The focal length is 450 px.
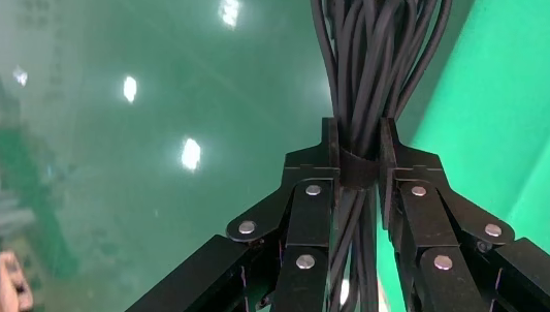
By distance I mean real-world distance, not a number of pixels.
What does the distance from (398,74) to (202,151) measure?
24.09 inches

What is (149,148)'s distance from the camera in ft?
2.857

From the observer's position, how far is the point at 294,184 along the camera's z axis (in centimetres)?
12.9

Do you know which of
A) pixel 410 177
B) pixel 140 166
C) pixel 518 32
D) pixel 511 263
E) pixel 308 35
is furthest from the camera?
pixel 140 166

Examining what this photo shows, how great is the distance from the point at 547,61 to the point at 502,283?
0.329 m

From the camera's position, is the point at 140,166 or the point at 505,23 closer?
the point at 505,23

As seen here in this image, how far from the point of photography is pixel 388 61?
0.487ft

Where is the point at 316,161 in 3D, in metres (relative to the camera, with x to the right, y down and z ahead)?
(0.013, 0.002, 0.141)

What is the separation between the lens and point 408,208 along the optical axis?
112 millimetres

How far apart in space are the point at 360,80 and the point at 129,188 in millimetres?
862

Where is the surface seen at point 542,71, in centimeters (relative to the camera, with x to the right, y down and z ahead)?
(22.8, -7.2, 35.3)

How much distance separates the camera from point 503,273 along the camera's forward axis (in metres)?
0.096

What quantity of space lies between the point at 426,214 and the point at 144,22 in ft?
2.648

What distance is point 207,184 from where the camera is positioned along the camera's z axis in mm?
747

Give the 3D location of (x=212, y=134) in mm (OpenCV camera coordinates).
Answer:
(-95, -34, 719)

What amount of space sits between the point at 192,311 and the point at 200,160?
26.32 inches

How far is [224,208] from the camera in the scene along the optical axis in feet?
2.363

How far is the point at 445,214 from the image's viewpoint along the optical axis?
0.353 ft

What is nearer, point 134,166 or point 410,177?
point 410,177

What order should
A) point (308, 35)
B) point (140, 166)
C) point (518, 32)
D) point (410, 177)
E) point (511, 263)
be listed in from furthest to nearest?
1. point (140, 166)
2. point (308, 35)
3. point (518, 32)
4. point (410, 177)
5. point (511, 263)

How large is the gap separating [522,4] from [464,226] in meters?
0.338

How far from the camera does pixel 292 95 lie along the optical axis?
1.895 feet

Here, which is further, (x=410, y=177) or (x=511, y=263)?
(x=410, y=177)
